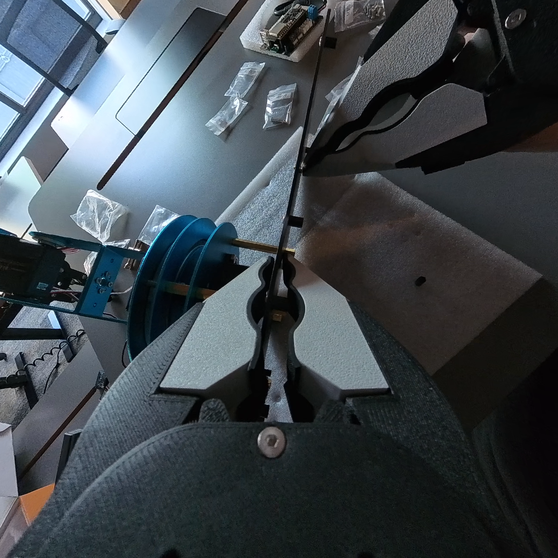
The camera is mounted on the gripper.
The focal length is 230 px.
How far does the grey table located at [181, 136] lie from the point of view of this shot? 37.4 centimetres.
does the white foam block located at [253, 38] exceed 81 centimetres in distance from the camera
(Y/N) N.
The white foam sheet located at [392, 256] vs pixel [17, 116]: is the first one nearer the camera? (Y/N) Y.
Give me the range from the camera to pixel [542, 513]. 20.1 centimetres.
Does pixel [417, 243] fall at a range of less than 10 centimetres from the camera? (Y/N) N.
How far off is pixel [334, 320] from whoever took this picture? 8.6 centimetres.
